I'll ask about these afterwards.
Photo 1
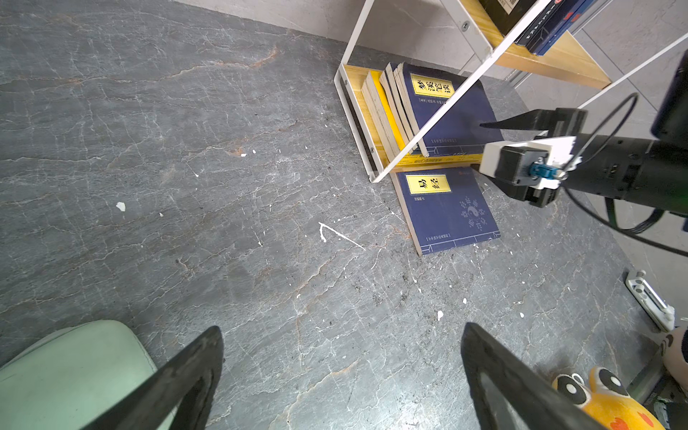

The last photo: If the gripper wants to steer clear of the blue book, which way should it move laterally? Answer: Left.
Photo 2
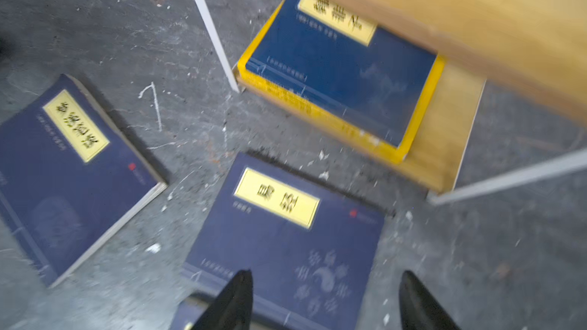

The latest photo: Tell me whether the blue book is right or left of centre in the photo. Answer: Left.
